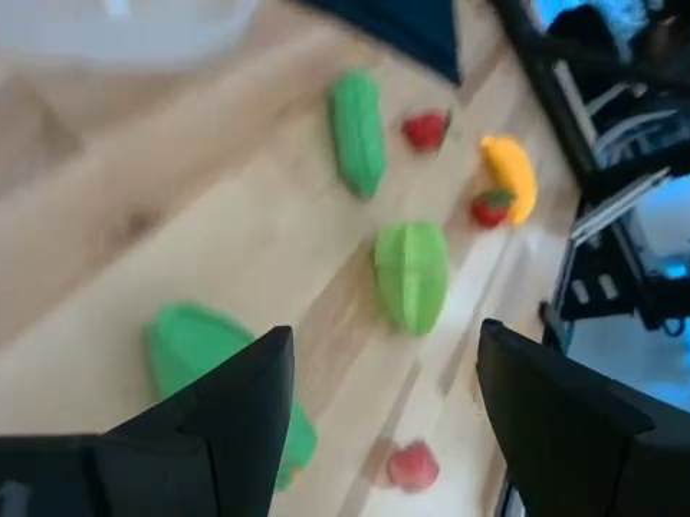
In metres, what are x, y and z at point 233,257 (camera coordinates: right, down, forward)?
(-0.059, 0.000, 0.245)

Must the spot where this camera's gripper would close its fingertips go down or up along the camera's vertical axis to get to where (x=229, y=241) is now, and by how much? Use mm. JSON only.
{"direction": "up", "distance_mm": 29}

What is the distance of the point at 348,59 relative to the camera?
13.96 inches

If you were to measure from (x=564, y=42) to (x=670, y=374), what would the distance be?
4.54 meters

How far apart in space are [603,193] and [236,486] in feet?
2.39

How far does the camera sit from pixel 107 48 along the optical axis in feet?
0.71

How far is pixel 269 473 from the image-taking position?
84 millimetres

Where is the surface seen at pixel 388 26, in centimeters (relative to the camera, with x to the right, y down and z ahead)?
(3.7, -19.7, 39.6)

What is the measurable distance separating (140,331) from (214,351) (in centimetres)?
4.0

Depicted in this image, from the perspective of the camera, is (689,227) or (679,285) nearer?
(679,285)

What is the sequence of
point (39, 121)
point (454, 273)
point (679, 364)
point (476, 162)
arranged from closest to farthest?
point (39, 121) < point (454, 273) < point (476, 162) < point (679, 364)

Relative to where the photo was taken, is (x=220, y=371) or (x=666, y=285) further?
(x=666, y=285)

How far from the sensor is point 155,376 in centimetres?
20.3

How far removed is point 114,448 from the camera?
39 mm

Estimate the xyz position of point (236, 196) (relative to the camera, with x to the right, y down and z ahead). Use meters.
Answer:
(-0.060, -0.034, 0.255)

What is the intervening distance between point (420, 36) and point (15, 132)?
1.138 ft

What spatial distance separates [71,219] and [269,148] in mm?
121

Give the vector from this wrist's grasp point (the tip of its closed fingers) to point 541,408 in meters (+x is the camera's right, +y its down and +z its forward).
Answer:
(0.024, 0.005, -0.033)

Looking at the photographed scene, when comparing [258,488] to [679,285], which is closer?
[258,488]

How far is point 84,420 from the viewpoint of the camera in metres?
0.18

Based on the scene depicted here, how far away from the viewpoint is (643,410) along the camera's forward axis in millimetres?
64

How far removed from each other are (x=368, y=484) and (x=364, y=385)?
58 millimetres

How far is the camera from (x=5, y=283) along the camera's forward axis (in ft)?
0.56

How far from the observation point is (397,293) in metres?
0.30

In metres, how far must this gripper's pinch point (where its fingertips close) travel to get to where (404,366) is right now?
0.22

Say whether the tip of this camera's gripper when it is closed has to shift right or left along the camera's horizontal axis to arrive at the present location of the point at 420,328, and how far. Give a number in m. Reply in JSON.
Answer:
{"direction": "right", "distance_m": 0.041}

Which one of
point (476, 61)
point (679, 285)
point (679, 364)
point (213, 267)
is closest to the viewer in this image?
point (213, 267)
